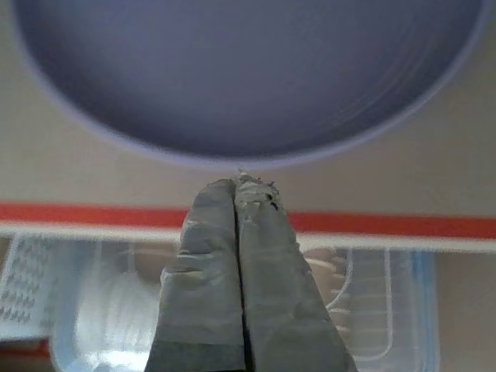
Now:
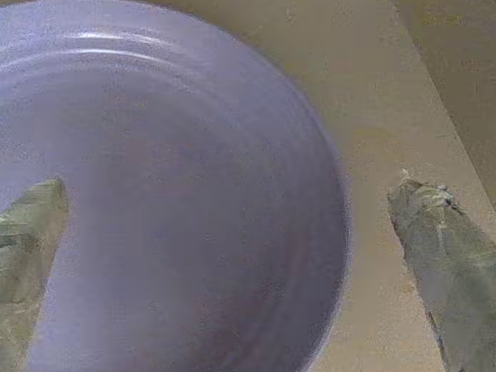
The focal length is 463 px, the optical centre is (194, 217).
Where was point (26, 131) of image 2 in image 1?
out of view
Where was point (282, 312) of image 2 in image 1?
[402, 90]
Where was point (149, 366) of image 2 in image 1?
[276, 121]
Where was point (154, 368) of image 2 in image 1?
[280, 123]
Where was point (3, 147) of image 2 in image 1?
out of view
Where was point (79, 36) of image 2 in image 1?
out of view
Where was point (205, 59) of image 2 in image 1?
out of view
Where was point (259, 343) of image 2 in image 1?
[376, 112]
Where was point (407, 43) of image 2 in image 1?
out of view
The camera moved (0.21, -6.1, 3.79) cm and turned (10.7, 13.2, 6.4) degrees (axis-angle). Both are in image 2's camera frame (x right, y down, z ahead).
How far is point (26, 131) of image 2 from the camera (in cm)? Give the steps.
In image 1: out of view, so can't triangulate
Estimated depth ≈ 21.9 cm
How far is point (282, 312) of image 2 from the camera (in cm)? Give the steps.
In image 1: (402, 90)
Lens distortion: small
Without the rotation = (402, 90) rotated by (-10.7, -13.2, -6.4) degrees = (270, 171)
Shift in y = 171 - 312 = -141 px
Pixels from centre = 171 - 217 = -46 px
Depth = (focal length * move down - pixels from centre * move ahead) / shift = (463 * (-6.1) - (-46) * 3.79) / (-141) = (-2824.3 - (-174.34)) / (-141) = -2649.96 / (-141) = 18.8 cm
